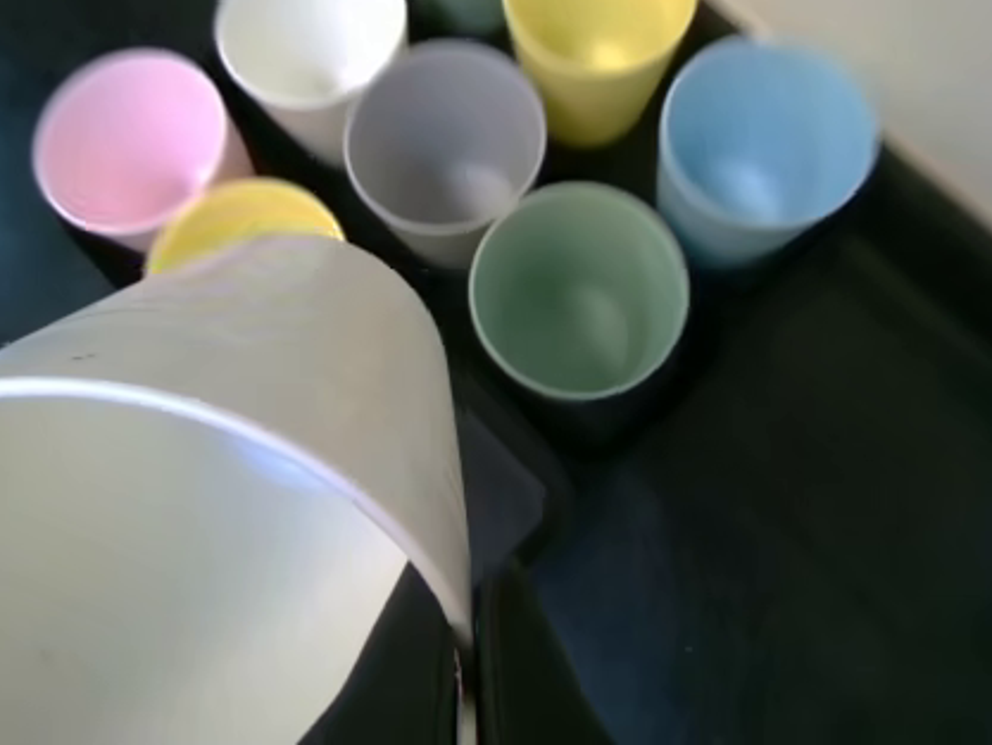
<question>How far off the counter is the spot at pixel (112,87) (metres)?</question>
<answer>Its height is 0.079 meters.</answer>
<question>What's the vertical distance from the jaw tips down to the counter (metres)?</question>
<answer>The drop is 0.243 meters.</answer>
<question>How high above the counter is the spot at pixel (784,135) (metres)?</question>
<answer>Its height is 0.067 meters.</answer>
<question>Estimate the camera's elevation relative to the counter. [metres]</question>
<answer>It's 0.346 meters up.</answer>
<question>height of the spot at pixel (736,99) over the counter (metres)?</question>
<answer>Its height is 0.074 meters.</answer>
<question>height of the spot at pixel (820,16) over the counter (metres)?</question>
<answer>Its height is 0.057 meters.</answer>
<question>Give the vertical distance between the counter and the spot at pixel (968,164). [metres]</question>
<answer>It's 0.043 meters up.</answer>
